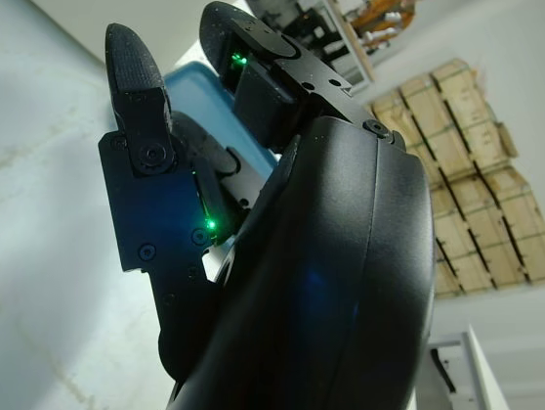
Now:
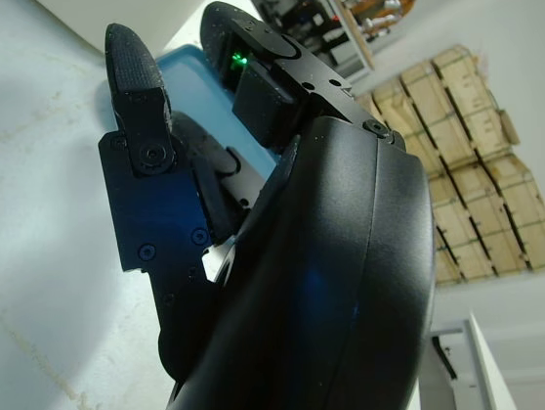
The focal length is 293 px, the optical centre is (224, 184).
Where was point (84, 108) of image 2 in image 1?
[97, 122]
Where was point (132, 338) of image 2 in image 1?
[138, 343]
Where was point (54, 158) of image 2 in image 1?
[68, 170]
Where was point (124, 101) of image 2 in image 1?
on the gripper
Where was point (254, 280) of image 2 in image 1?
on the gripper
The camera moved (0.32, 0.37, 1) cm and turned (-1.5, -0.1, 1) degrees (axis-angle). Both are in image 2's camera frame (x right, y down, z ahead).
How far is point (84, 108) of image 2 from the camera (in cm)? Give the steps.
Match in image 1: (97, 122)
Lens distortion: small
With the camera's turn undone = (97, 122) rotated by (1.5, 0.1, -1) degrees = (96, 116)
Shift in x = 96 - 84 = 12 px
Pixels from centre = 96 - 224 = -128 px
Depth = (focal length * move right - pixels from centre * move ahead) / shift = (293 * 0.32 - (-128) * 1) / 12 = (93.76 - (-128)) / 12 = 221.76 / 12 = 18.5 cm
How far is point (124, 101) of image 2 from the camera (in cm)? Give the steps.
Match in image 1: it moves with the camera, so can't triangulate
Depth ~ 8.1 cm
